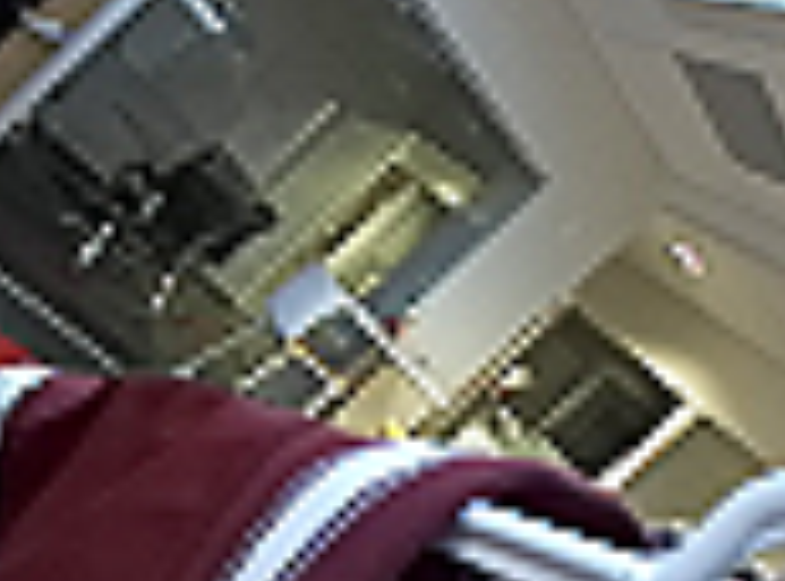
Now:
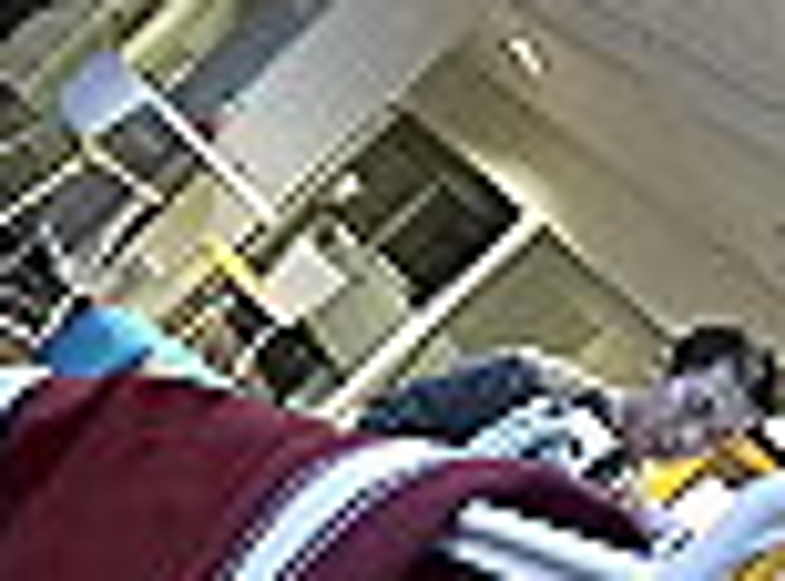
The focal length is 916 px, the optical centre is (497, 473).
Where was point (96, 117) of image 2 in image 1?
[297, 319]
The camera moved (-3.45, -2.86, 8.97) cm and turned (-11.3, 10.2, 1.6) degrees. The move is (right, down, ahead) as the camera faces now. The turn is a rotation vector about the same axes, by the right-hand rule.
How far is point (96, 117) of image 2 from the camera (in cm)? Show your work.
Match in image 1: (297, 319)
Lens distortion: small
With the camera's turn undone = (297, 319) rotated by (11.3, -10.2, -1.6) degrees = (92, 117)
Parallax in x = 92 - 96 = -4 px, too small to triangulate
Depth by eye ~ 311.8 cm
